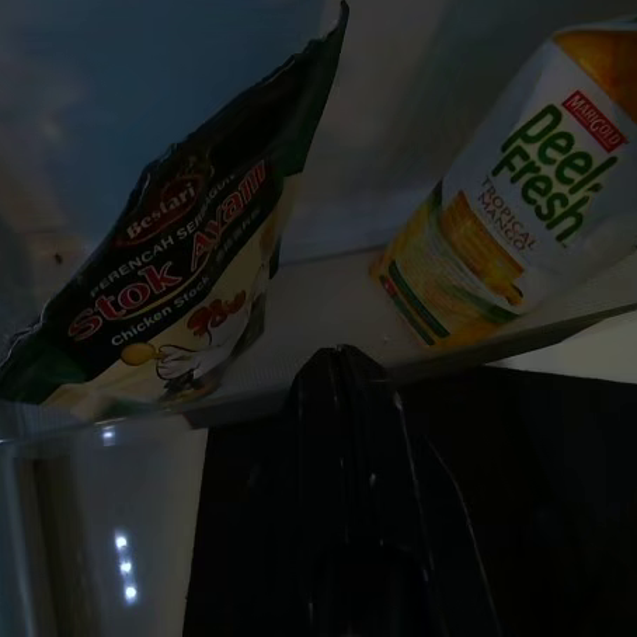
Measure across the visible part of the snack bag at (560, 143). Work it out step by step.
Actual span ≈ 6.7 cm
Edge pixels: (515, 78), (634, 249)
Span in pixels = √((634 - 515)² + (249 - 78)²) = 208 px
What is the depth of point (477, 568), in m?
0.065
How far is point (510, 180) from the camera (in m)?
0.187
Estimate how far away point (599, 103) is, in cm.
15.5
